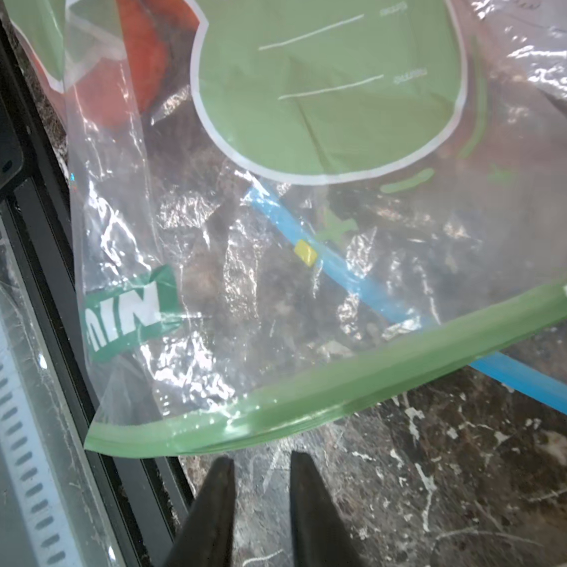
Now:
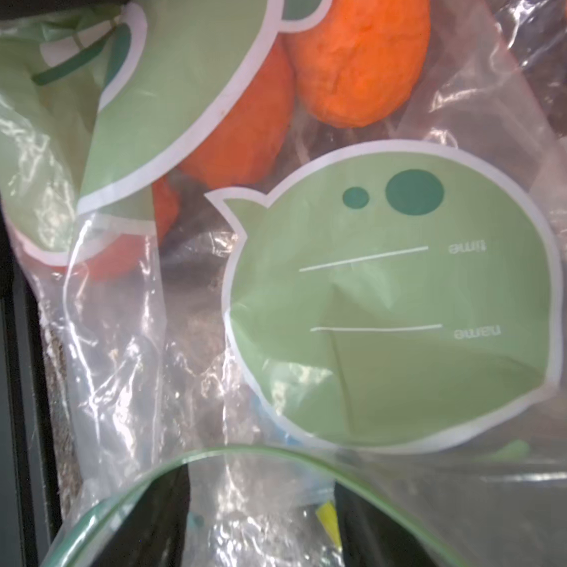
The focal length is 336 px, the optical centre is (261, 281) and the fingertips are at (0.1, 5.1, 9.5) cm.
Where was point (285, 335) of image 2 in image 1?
[255, 104]
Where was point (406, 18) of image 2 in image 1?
out of view
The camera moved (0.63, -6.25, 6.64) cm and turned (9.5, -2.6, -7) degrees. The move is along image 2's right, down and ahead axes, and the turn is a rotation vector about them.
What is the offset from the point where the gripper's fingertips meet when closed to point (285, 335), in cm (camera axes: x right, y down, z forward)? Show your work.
Match in image 1: (255, 104)
Lens distortion: small, but non-square pixels can throw off triangulation
Depth: about 10.1 cm
Right of the camera = (x - centre x) * depth / focal length = (285 - 261) * 10.1 / 336 = 0.7 cm
Down from the camera = (y - centre y) * depth / focal length = (335 - 281) * 10.1 / 336 = 1.6 cm
Offset = (right, down, depth) - fingertips = (0.7, 1.6, 10.1) - (0.1, 5.1, 9.5) = (0.6, -3.5, 0.6) cm
Is that point where the fingertips would close? no
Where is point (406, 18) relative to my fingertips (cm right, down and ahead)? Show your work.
Match in image 1: out of view, so can't triangulate
Depth: about 11.8 cm
Right of the camera: about 5.1 cm
Down from the camera: about -8.6 cm
Offset = (right, down, depth) - fingertips = (5.1, -8.6, 11.8) - (0.1, 5.1, 9.5) = (5.0, -13.7, 2.3) cm
Is that point where the fingertips would close? no
